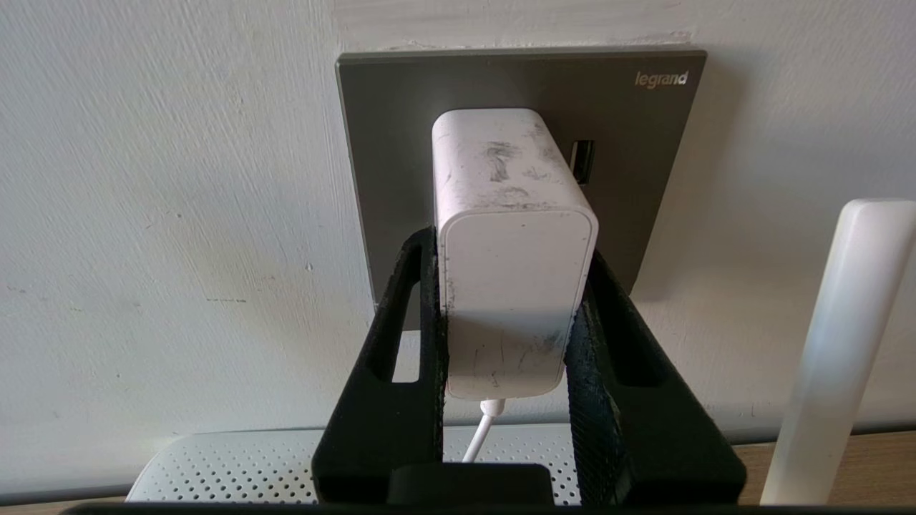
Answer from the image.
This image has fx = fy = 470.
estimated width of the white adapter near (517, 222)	3 cm.
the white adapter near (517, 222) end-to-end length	7 cm.
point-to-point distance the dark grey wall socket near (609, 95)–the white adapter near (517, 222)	5 cm.
